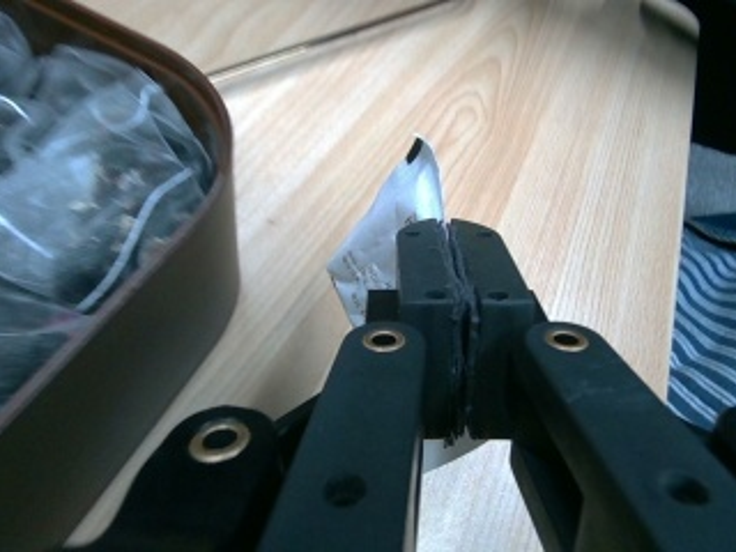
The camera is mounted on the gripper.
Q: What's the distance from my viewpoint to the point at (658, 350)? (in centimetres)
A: The point at (658, 350) sits about 18.8 centimetres away.
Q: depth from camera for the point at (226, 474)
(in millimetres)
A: It's 58 millimetres away.
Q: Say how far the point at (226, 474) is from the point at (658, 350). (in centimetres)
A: Around 18.5 centimetres, point to point.
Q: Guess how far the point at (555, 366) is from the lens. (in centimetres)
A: Close to 7.0 centimetres.
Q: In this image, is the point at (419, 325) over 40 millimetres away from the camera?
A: yes
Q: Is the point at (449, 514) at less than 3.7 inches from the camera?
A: no
